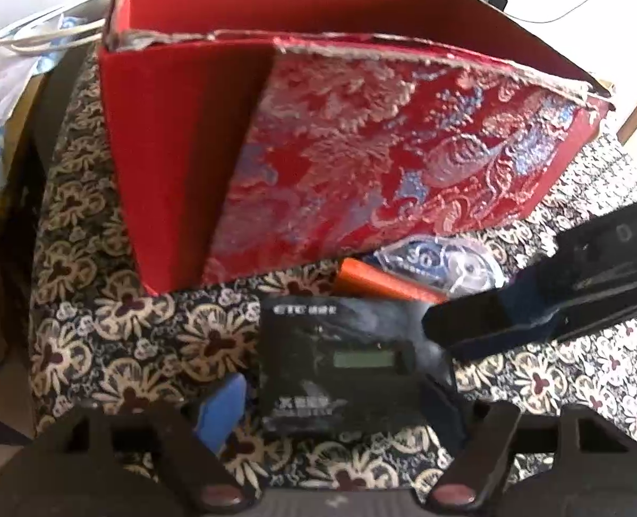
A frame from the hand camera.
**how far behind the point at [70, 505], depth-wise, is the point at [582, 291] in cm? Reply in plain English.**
5.9 cm.

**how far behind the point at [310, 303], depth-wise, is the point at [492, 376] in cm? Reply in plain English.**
4.7 cm.

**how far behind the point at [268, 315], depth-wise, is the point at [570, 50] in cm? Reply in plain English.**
67.4 cm.

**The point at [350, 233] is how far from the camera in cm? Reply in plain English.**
It's 20.8 cm away.

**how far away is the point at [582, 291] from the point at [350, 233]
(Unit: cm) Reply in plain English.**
12.4 cm or so.

